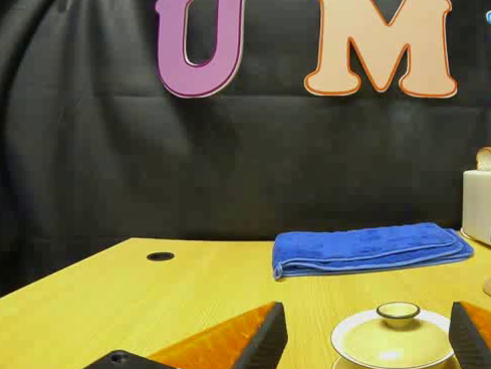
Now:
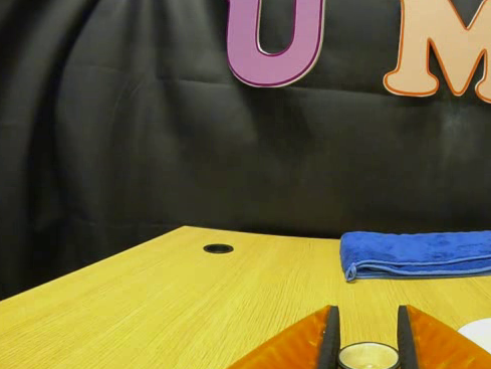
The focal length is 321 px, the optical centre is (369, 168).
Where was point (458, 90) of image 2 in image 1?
[381, 87]
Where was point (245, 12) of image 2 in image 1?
[173, 25]
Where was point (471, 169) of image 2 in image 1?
[400, 163]
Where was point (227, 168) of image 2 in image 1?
[164, 178]
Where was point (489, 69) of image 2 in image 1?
[413, 63]
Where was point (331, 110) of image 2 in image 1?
[258, 115]
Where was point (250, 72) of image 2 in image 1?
[179, 84]
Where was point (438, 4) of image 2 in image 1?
[358, 3]
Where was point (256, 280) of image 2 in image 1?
[194, 282]
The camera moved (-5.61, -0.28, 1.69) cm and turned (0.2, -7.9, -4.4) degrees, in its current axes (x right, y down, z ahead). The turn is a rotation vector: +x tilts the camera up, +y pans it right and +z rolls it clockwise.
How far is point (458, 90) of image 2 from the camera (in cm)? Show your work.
In image 1: (381, 87)
Lens distortion: too large to triangulate
Depth ≈ 63.8 cm
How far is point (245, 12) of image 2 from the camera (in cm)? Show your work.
In image 1: (173, 25)
Lens distortion: too large to triangulate
Depth ≈ 57.1 cm
